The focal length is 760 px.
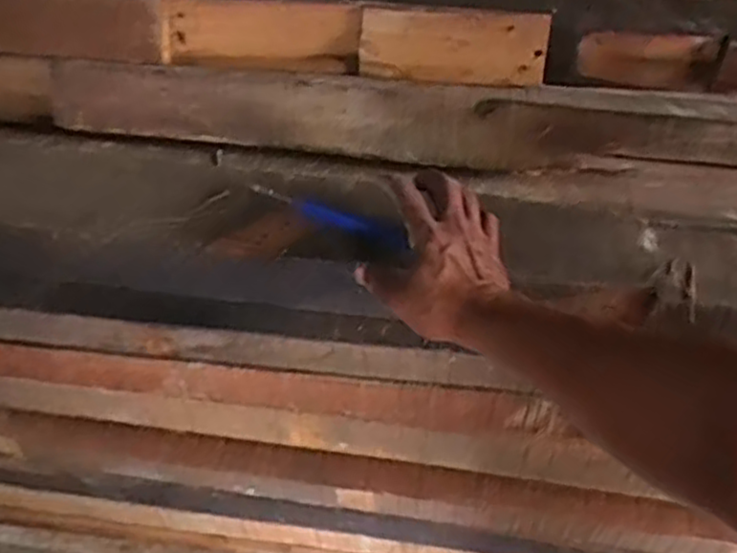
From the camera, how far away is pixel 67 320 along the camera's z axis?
31.45 inches

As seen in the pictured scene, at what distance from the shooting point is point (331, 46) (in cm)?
82.2

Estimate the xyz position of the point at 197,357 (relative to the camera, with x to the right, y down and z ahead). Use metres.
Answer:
(-0.182, 0.086, 0.814)

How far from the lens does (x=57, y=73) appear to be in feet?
2.68

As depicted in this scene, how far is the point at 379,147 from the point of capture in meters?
0.80

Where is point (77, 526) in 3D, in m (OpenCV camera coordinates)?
(-0.461, 0.396, 1.216)

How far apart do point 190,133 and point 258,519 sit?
1.865 ft

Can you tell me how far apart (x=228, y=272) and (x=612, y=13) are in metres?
0.50

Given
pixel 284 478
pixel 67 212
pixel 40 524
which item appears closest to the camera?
pixel 67 212

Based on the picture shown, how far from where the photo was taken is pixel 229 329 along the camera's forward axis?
0.77 metres

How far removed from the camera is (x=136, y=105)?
820 millimetres

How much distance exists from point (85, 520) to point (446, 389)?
707mm

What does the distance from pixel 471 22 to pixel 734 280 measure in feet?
1.21

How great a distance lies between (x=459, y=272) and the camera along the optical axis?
59.5 centimetres

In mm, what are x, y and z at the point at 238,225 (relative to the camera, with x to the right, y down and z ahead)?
(-124, -49, 725)

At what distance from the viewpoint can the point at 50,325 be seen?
80.6 cm

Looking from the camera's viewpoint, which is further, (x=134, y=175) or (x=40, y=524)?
(x=40, y=524)

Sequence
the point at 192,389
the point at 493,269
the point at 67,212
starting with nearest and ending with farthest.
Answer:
1. the point at 493,269
2. the point at 67,212
3. the point at 192,389

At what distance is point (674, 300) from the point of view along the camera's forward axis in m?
0.65

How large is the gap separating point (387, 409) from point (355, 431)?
6.2 centimetres

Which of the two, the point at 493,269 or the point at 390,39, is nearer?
the point at 493,269

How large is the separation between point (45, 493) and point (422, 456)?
60.3 centimetres
